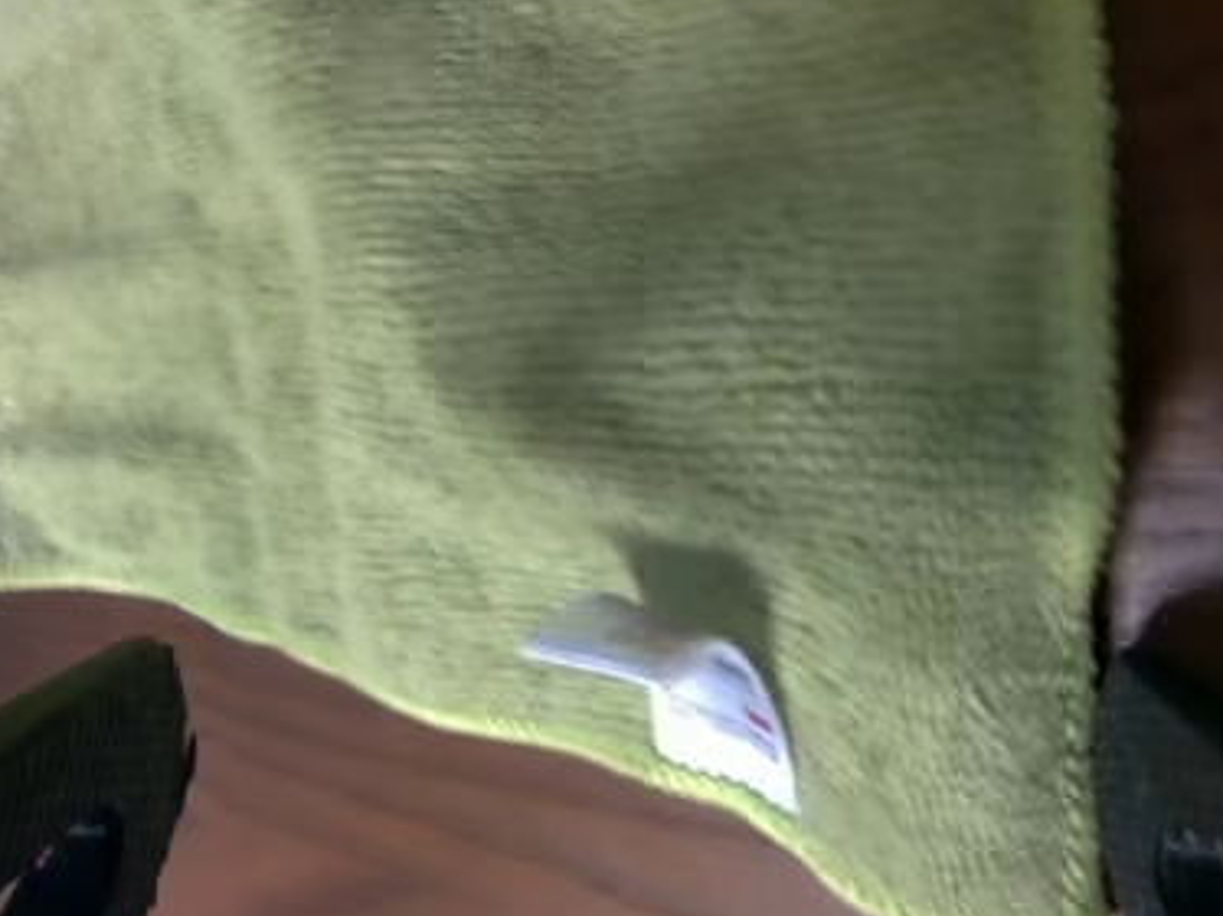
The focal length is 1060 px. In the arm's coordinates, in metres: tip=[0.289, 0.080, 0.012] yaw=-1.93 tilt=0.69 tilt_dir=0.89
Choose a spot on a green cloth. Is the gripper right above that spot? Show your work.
Green cloth: pixel (443, 129)
Spot straight below the gripper: (774, 622)
Error right in the image ≈ -0.050 m
Error up in the image ≈ 0.051 m
Image right, in the arm's axes = (cos(yaw), sin(yaw)) = (cos(-1.93), sin(-1.93)) = (-0.352, -0.936)
Image up, in the arm's axes = (-sin(yaw), cos(yaw)) = (0.936, -0.352)
Move = error right · image right + error up · image up = -0.050 · (-0.352, -0.936) + 0.051 · (0.936, -0.352) = (0.065, 0.029) m
Goal = tip + move = (0.289, 0.080) + (0.065, 0.029) = (0.354, 0.109) m
Length of the move = √(0.065² + 0.029²) = 0.071 m
Lined up (within 0.02 m)? 0.071 ≥ 0.02, so no
